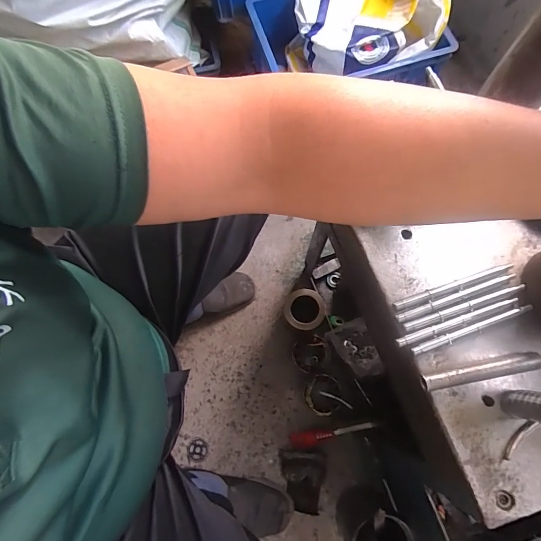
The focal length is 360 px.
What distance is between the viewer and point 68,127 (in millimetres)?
201

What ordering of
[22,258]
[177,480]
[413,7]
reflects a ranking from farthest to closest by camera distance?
[413,7] → [177,480] → [22,258]

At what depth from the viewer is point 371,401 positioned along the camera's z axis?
2.606ft

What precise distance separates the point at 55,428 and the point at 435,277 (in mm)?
440

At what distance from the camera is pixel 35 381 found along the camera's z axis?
26.3cm

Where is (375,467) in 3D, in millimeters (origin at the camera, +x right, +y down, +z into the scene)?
(228, 426, 781)

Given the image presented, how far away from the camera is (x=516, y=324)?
449mm

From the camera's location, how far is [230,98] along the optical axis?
0.223 metres

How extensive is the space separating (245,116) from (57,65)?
10.8 centimetres

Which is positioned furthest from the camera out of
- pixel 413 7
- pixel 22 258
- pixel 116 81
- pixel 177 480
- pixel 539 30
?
pixel 413 7

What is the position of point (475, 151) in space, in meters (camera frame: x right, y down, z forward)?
(0.124, -0.072, 0.218)

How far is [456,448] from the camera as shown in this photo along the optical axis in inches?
16.20

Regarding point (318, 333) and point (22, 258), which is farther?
point (318, 333)

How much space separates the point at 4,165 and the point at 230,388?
2.419ft

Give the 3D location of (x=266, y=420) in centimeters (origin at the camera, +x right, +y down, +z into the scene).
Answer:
(-0.9, 34.8, 83.4)

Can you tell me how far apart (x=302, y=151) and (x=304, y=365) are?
678 millimetres

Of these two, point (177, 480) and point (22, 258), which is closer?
point (22, 258)

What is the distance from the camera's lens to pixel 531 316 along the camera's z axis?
448 millimetres

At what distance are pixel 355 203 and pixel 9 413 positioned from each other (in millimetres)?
277

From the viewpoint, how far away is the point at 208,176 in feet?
0.748

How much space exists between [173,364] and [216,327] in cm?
40.1

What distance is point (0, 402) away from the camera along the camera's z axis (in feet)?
0.785

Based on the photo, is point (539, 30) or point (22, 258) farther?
point (539, 30)
